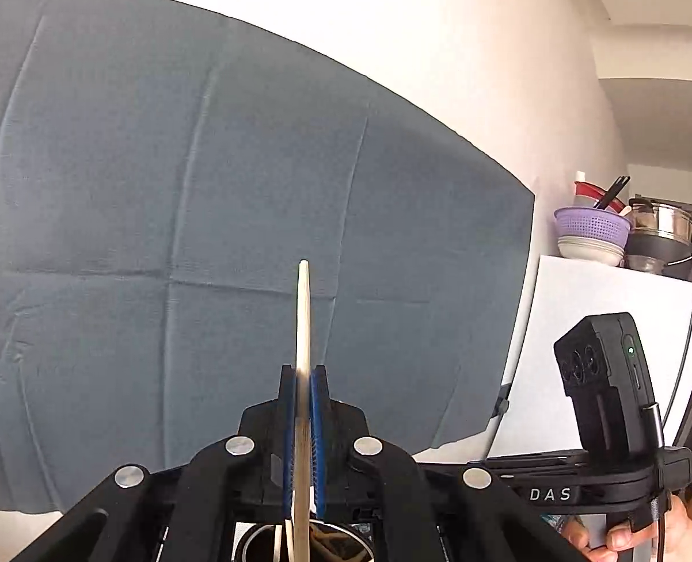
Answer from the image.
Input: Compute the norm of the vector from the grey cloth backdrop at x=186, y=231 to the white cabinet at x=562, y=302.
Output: Roughly 87.2 cm.
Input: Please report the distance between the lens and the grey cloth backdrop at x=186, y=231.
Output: Roughly 32.2 cm.
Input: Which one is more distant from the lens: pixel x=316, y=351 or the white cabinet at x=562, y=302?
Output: The white cabinet at x=562, y=302.
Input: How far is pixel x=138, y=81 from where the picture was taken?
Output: Roughly 26.2 cm.
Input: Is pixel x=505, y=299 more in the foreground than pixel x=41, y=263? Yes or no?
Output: No.
